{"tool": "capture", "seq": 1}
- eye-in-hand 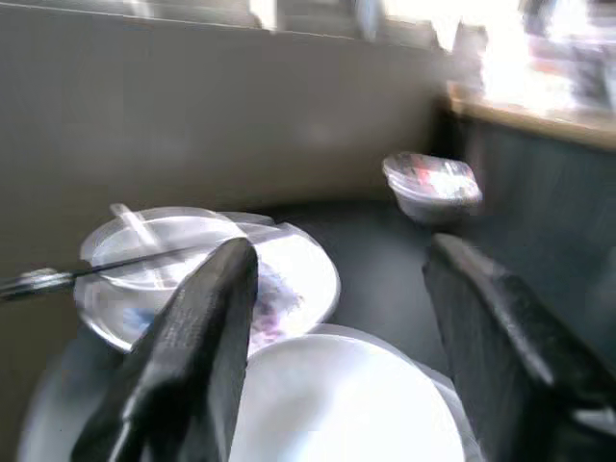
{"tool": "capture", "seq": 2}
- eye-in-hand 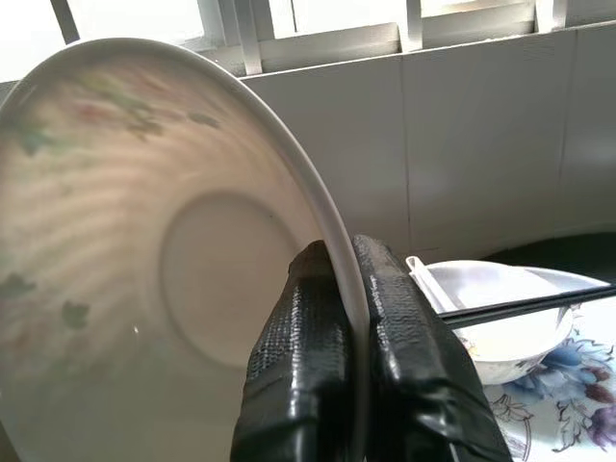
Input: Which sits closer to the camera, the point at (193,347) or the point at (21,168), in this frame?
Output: point at (21,168)
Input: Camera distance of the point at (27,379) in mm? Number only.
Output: 140
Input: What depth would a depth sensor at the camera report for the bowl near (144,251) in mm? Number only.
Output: 155
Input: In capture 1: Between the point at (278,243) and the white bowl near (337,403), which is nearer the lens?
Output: white bowl near (337,403)
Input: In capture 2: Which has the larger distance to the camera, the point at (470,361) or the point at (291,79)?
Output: point at (291,79)
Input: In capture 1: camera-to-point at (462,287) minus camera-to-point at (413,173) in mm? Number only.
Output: -557
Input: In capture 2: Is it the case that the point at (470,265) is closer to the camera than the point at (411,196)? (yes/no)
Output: Yes.
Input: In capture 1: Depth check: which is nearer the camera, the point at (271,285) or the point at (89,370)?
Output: point at (89,370)
